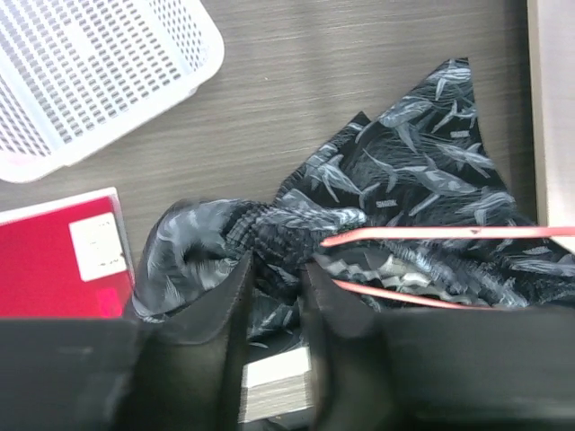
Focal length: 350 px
<question>Guess how far the shorts near (422,180) is from the lens. Roughly is fine.</question>
<answer>around 0.47 metres</answer>
<question>Looking at this photo, what's the depth of the spot at (212,396)? Roughly is fine.</question>
<answer>around 0.06 metres</answer>
<question>Give the depth of the spot at (451,142) relative to the camera. Roughly is fine.</question>
<answer>around 0.49 metres</answer>
<question>Need the closer of the spot at (38,155) and the spot at (439,33) to the camera.</question>
<answer>the spot at (38,155)</answer>
<question>What's the camera depth reading for the spot at (101,251)? Roughly is fine.</question>
<answer>around 0.42 metres</answer>
<question>I need to know: is the spot at (468,14) nearer the camera than the spot at (91,107) is? Yes or no?</question>
<answer>no</answer>
<question>Estimate the distance that separates the shorts near (422,180) and the spot at (451,142). Roughly is fine.</question>
<answer>around 0.07 metres</answer>
